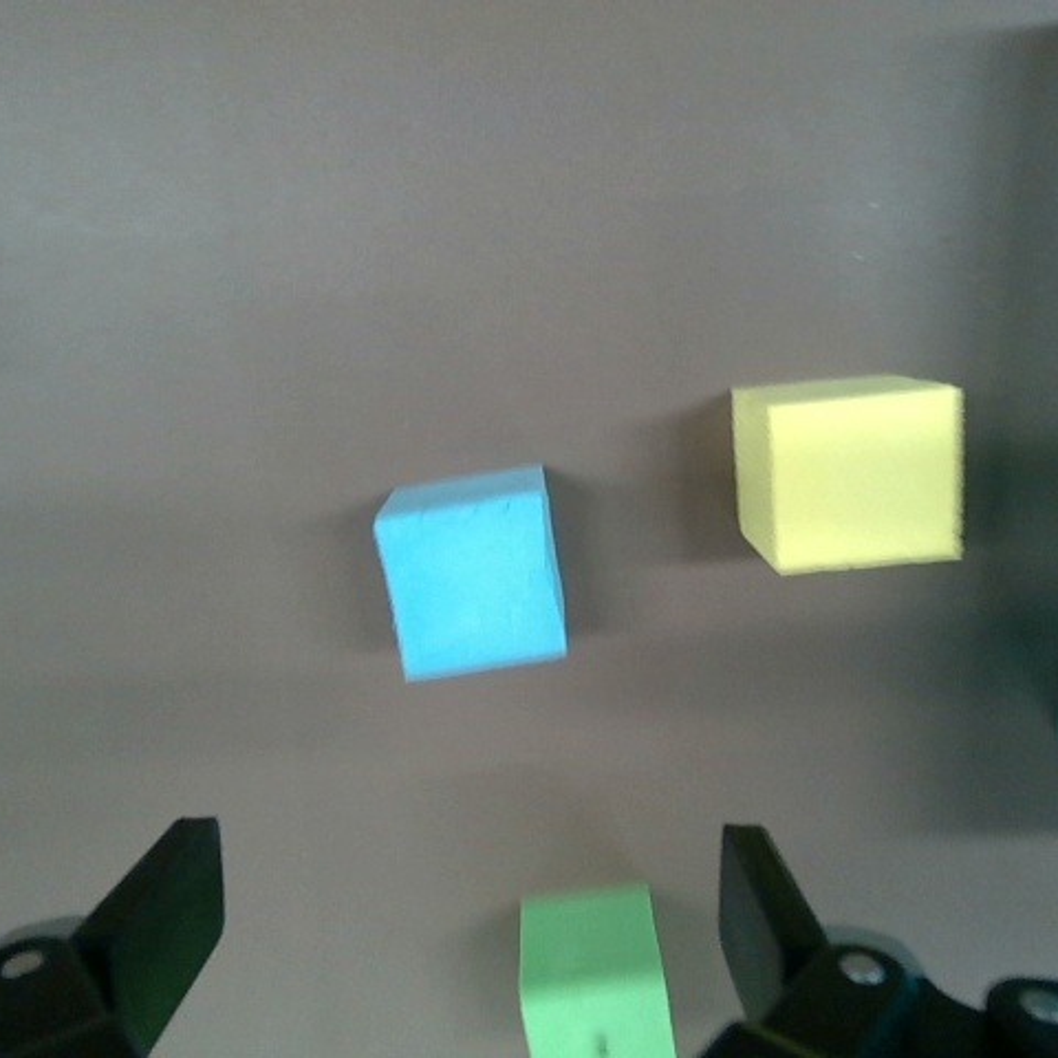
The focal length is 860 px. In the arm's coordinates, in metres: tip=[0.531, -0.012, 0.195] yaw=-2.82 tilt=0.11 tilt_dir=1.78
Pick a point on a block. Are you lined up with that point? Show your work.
Block: pixel (468, 552)
Going straight down, the gripper lands at: (505, 607)
Error right in the picture: about -0.013 m
Error up in the picture: about 0.021 m
Picture right, in the arm's axes = (cos(yaw), sin(yaw)) = (cos(-2.82), sin(-2.82)) = (-0.949, -0.316)
Picture up, in the arm's axes = (-sin(yaw), cos(yaw)) = (0.316, -0.949)
Move = error right * picture right + error up * picture up = -0.013 * (-0.949, -0.316) + 0.021 * (0.316, -0.949) = (0.019, -0.016) m
Target = tip + move = (0.531, -0.012) + (0.019, -0.016) = (0.550, -0.028) m
Distance to move = sqrt(0.019^2 + (-0.016)^2) = 0.025 m
Lined up (within 0.02 m)? 0.025 >= 0.02, so no
